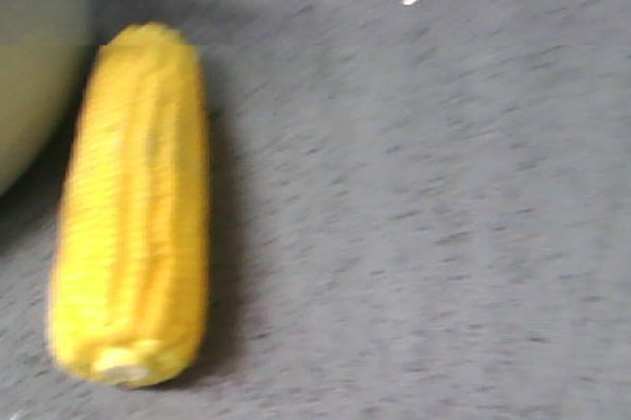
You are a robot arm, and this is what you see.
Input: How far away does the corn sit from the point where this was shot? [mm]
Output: 239 mm from the camera.
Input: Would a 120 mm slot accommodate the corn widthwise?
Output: Yes.
